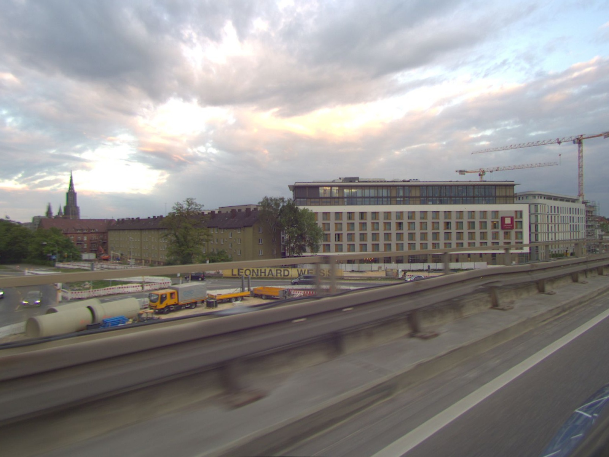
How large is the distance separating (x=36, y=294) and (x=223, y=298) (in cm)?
2408

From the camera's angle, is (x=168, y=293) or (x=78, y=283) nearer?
(x=168, y=293)

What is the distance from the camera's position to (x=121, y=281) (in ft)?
208

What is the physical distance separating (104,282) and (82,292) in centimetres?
1234

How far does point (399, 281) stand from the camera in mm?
72742

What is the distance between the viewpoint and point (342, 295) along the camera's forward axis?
189ft

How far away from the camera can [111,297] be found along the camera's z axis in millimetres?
53202

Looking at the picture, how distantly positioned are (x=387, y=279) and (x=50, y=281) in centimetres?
6159

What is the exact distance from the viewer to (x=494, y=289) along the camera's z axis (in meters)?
6.52

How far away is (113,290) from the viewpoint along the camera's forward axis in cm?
5425

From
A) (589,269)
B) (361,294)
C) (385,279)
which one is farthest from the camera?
(385,279)

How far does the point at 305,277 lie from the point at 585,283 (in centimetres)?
5708

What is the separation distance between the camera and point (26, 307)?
45058 millimetres

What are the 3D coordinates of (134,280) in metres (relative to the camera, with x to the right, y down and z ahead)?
(-30.80, 9.11, 66.85)

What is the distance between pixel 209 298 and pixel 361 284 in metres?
29.5

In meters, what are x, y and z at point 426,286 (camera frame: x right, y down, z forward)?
(19.51, 8.98, 62.29)

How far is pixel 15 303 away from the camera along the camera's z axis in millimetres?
47120

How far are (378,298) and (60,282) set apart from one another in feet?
159

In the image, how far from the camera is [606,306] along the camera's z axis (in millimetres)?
7507

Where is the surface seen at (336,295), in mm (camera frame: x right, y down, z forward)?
(4524, 9393, 55264)

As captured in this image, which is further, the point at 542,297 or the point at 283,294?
the point at 283,294

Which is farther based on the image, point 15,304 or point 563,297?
point 15,304

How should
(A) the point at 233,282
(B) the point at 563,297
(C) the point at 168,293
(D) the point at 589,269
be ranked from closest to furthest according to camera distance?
(B) the point at 563,297 → (D) the point at 589,269 → (C) the point at 168,293 → (A) the point at 233,282
